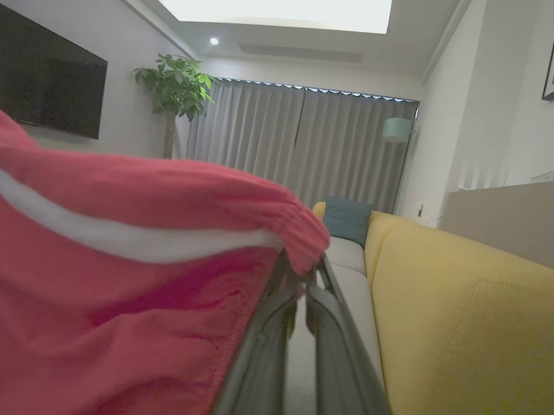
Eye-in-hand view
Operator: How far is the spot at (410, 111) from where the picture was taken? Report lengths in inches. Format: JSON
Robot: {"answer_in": 138.3}
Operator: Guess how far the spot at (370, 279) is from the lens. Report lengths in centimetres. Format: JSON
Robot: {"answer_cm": 149.3}
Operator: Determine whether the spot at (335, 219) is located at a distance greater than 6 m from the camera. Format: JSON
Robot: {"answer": false}
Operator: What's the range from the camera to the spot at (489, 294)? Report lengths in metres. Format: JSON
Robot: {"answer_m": 0.426}
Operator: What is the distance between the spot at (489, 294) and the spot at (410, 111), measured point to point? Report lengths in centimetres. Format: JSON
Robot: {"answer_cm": 361.3}
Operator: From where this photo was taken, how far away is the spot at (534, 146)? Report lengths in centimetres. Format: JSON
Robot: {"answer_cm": 127.0}
